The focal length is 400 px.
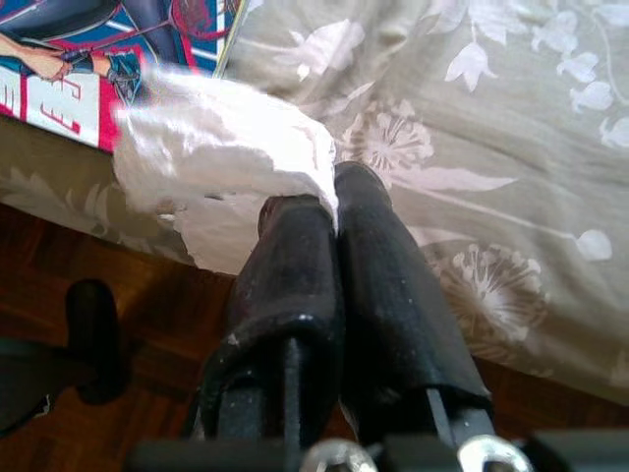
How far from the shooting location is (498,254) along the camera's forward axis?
0.883 ft

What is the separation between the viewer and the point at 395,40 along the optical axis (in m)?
0.260

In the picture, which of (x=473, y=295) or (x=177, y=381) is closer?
(x=473, y=295)

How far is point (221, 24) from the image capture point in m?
0.241

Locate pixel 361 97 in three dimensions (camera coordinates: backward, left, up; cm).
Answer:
(-25.9, -3.2, 8.9)

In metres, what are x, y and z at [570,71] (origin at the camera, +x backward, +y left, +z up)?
(-0.264, -0.175, 0.110)

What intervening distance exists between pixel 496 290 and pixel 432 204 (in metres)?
0.080

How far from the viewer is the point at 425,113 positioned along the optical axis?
0.855ft

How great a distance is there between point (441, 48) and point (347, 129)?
8.4 cm

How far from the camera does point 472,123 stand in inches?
10.29

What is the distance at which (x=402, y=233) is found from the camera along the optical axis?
0.067 metres

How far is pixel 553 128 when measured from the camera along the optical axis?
0.864ft

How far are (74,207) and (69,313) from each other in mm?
469

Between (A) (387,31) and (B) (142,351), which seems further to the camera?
(B) (142,351)

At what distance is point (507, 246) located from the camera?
0.267 meters

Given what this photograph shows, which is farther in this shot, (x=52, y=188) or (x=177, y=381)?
(x=177, y=381)

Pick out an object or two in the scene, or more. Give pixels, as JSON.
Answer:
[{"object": "crumpled white tissue", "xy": [221, 158]}]

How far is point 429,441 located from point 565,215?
264 mm
